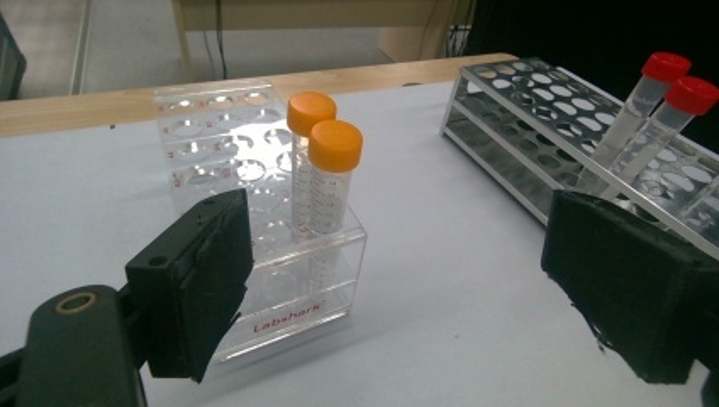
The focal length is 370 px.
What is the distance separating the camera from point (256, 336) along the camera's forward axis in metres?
0.19

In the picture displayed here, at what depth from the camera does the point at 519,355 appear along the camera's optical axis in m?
0.22

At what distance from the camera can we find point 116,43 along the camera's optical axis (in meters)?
1.95

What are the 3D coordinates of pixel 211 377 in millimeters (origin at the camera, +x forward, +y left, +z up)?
(186, 75, -88)

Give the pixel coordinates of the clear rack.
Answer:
(255, 246)

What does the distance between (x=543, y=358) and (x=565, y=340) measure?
2.3cm

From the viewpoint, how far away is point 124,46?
1.93 m

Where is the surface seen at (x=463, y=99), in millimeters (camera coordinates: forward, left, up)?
(347, -99, 99)

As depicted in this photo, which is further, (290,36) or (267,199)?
(290,36)

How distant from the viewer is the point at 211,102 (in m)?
0.24

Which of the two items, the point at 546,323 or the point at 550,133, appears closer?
the point at 546,323

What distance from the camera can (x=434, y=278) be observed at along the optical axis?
0.25 meters

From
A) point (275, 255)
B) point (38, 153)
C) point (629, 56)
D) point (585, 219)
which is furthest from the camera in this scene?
point (629, 56)

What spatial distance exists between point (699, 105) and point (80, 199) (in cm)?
38.4

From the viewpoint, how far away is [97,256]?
227 millimetres

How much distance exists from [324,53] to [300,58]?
16.7 centimetres

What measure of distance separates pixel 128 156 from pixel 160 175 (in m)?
0.04

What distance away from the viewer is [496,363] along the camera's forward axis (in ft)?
0.69
